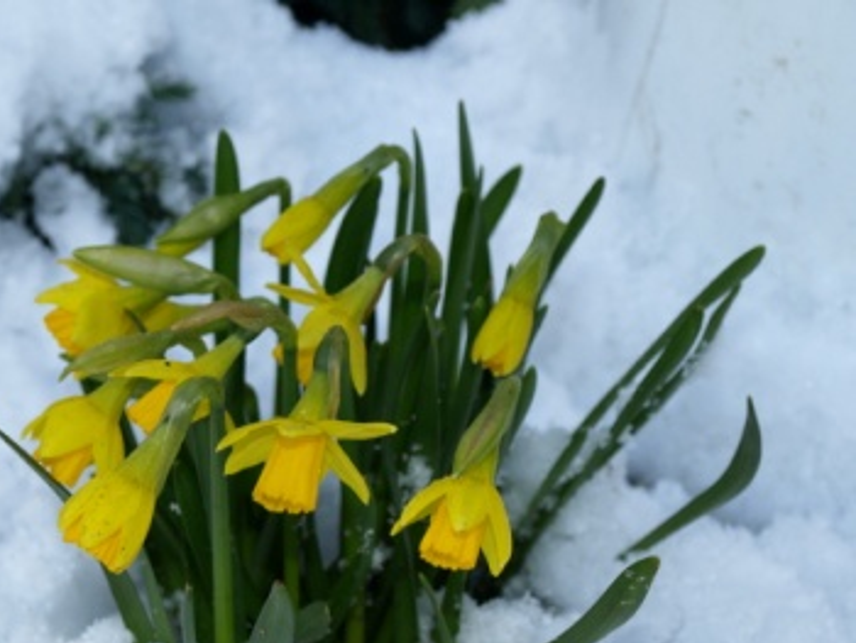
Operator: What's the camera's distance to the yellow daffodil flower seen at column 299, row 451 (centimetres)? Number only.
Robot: 67.6
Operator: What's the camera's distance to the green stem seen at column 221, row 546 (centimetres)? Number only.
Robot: 70.9
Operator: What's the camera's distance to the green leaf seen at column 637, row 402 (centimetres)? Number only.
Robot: 78.2
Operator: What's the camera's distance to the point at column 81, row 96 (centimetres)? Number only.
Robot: 95.9
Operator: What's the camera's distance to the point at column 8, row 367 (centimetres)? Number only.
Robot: 91.5
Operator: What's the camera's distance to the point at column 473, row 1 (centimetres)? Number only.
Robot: 105.9
